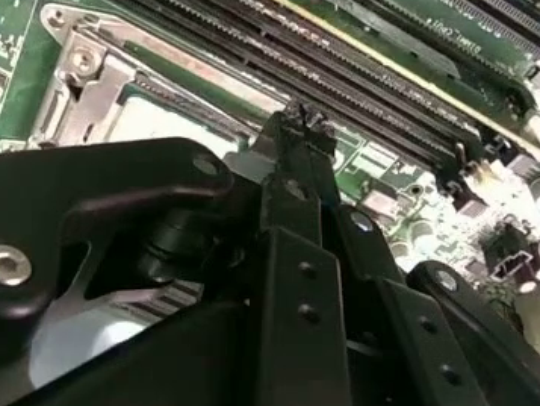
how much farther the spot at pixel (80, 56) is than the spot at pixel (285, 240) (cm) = 7.4
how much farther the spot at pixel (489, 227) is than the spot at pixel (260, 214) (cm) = 10.0
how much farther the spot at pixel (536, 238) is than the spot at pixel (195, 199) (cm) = 10.6
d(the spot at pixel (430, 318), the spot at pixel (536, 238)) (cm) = 13.5
